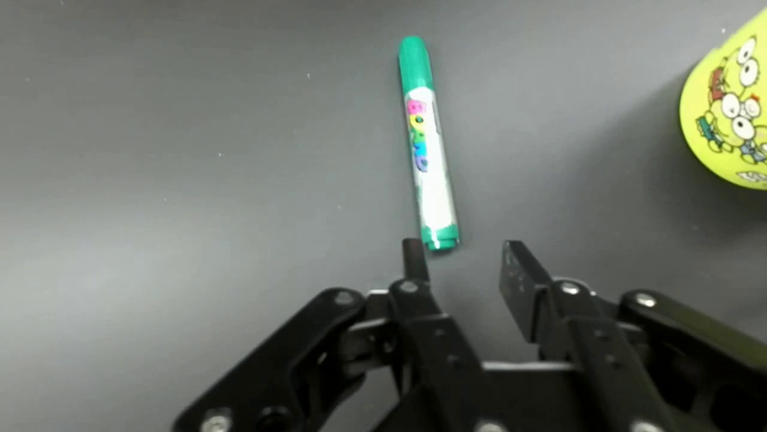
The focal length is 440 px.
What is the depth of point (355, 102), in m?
0.26
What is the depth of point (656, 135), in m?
0.24
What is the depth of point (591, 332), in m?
0.10
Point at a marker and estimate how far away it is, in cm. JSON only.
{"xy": [440, 237], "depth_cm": 23.4}
